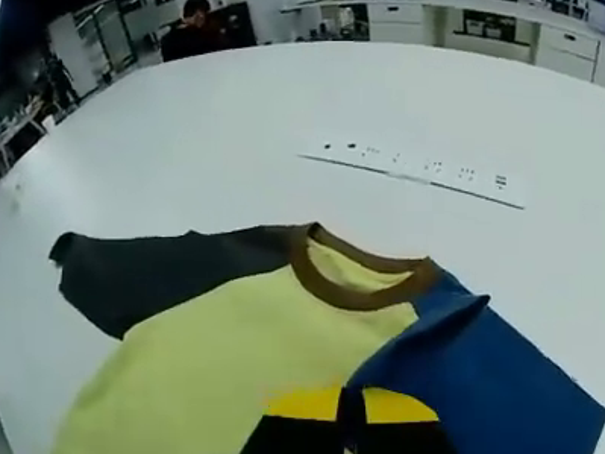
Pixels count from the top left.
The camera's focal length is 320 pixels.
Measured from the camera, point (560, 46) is 124.5 centimetres away.
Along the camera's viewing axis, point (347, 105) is 52.7 centimetres out.
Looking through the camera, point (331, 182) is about 38.1 centimetres away.
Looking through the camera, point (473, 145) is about 38.7 centimetres away.
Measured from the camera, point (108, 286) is 33.1 centimetres away.
